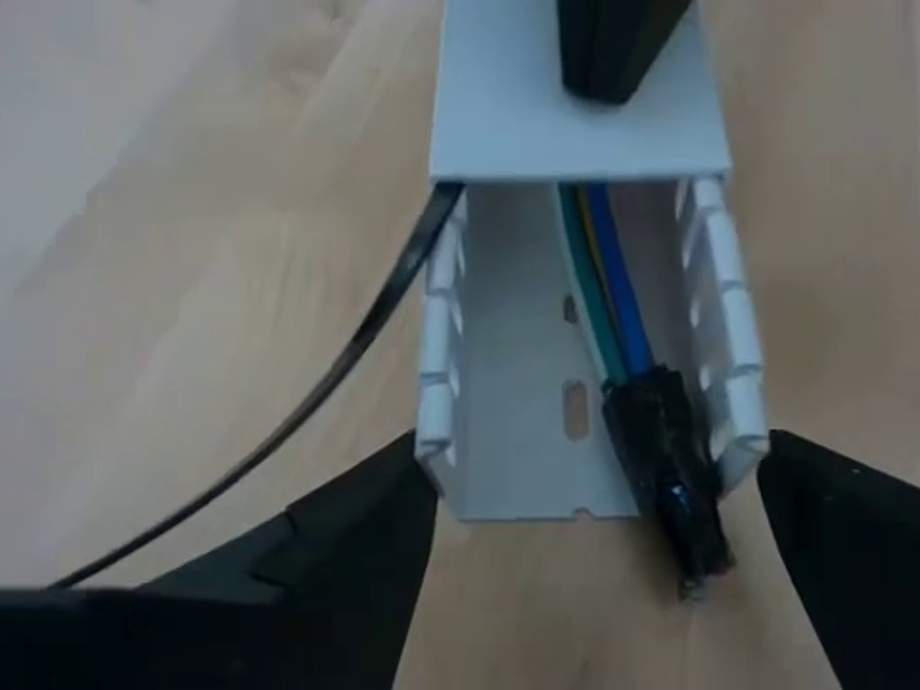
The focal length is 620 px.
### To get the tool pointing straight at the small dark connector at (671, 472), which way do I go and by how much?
12 mm right, then 3 mm down.

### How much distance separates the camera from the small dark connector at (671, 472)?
Approximately 110 mm.

